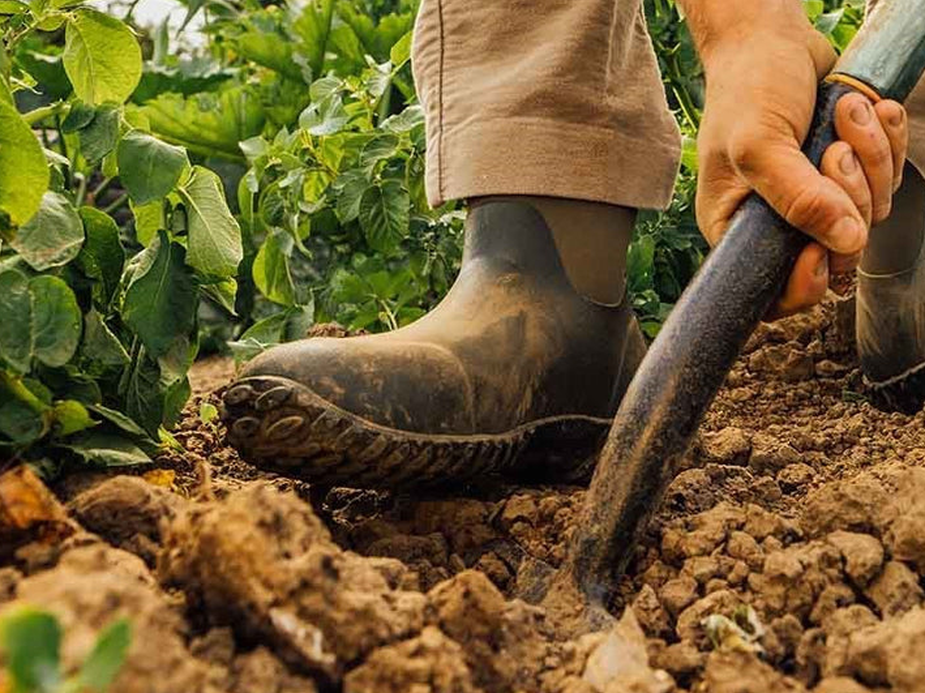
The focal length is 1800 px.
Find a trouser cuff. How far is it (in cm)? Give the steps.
Position in the image: (549, 163)
Opposite edges: (425, 157), (676, 167)
Apparent span = sqrt((676 - 425)**2 + (167 - 157)**2) = 251 px
True span ~ 18.1 cm
Distance = focal length * true span / apparent span = 1800 * 18.1 / 251 = 129.8 cm
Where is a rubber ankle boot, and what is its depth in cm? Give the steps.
Position in the image: (452, 375)
Opposite edges: (236, 448), (632, 315)
Apparent span = sqrt((632 - 236)**2 + (448 - 315)**2) = 418 px
True span ~ 27.5 cm
Distance = focal length * true span / apparent span = 1800 * 27.5 / 418 = 118.4 cm
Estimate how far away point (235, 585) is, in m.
0.89
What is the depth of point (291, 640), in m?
0.88
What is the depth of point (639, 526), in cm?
104.0
